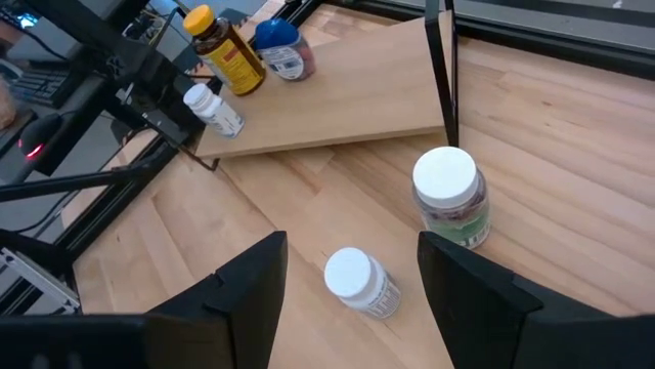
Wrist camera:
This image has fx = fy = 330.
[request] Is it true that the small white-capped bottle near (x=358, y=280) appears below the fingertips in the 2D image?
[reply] Yes.
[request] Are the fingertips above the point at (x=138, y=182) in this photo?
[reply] No.
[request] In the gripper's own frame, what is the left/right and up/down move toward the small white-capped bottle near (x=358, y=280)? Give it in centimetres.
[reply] You'd move 1.7 centimetres to the right and 11.6 centimetres down.
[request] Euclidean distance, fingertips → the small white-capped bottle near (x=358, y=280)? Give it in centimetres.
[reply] 18.2 centimetres away.
